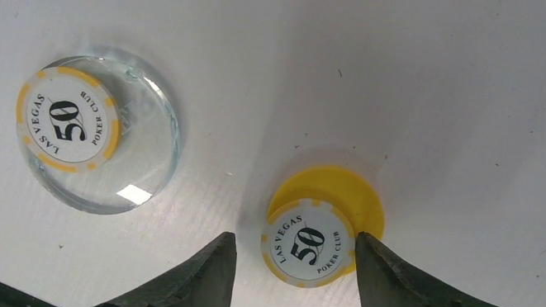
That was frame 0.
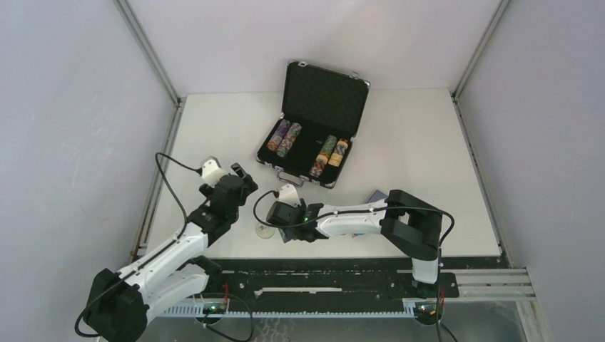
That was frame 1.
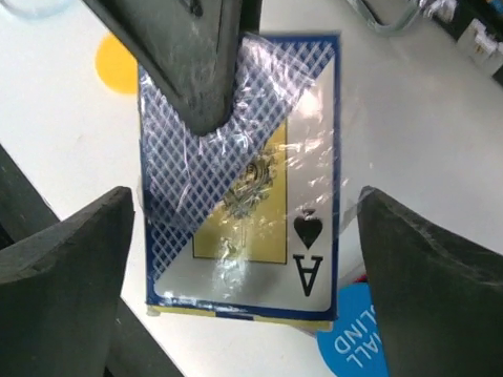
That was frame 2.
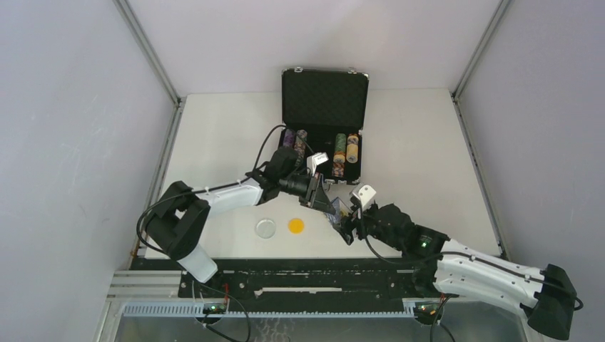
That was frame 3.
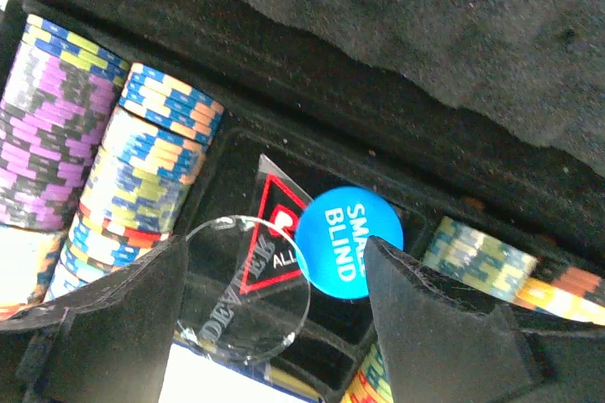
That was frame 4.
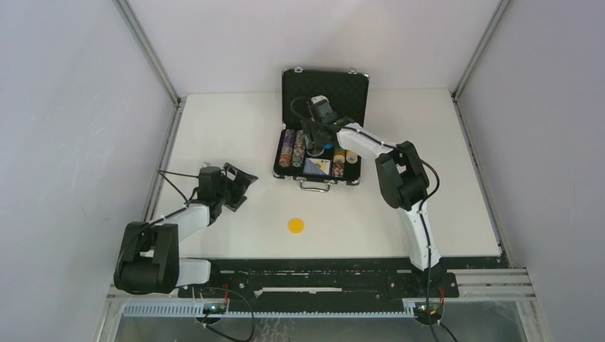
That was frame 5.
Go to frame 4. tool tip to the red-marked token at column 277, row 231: 0.3 in
